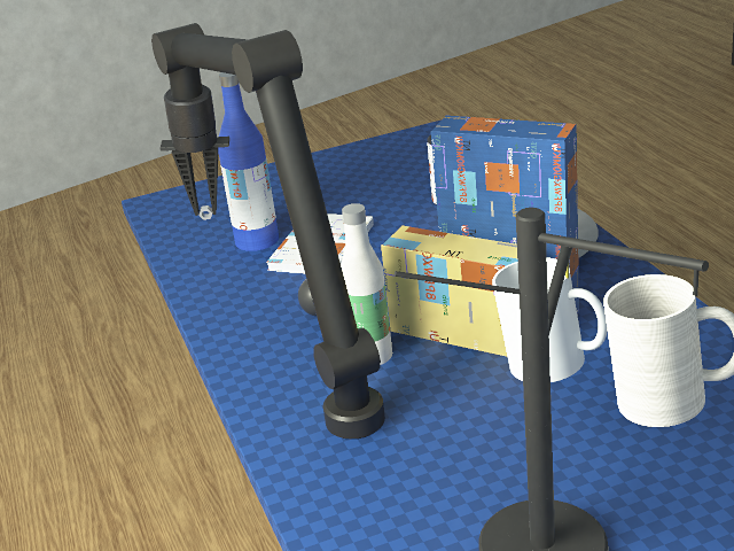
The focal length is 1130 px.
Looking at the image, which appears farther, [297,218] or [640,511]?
[297,218]

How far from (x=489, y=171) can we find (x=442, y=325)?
0.229 meters

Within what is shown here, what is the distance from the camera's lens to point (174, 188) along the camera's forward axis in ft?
7.077

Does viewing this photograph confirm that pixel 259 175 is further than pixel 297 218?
Yes

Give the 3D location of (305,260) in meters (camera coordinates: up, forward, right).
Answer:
(0.019, 1.361, -0.074)

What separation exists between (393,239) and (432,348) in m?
0.163

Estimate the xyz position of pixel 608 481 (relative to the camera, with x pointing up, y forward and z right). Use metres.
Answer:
(-0.239, 1.310, 0.280)

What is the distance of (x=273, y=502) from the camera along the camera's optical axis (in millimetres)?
1339

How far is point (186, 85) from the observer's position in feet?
5.322

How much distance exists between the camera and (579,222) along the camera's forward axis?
72.33 inches

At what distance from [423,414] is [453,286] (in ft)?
0.621

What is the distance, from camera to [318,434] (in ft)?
4.737

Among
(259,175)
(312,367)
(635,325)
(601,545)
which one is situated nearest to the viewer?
(635,325)

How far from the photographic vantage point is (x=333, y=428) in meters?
1.428

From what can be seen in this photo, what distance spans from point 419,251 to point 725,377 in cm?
65.8

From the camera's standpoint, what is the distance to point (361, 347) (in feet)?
4.550

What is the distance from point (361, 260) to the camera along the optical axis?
4.894ft
